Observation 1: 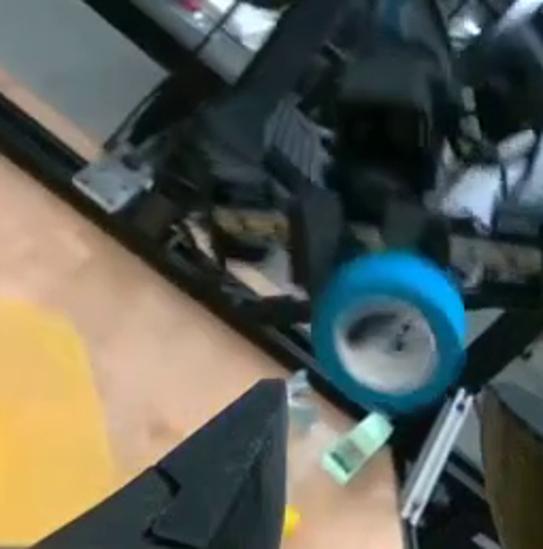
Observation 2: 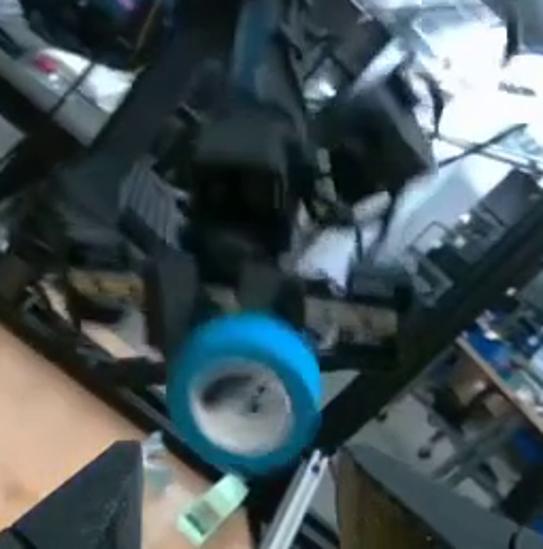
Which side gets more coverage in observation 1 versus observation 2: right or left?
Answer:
left
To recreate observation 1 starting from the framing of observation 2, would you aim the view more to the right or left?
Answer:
left
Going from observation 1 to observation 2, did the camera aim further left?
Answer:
no
